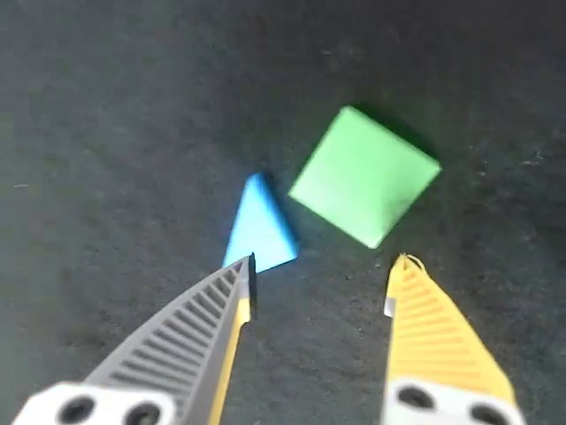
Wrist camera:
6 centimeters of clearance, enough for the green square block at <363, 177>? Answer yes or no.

Yes

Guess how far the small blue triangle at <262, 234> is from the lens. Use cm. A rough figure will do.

The depth is 16 centimeters.

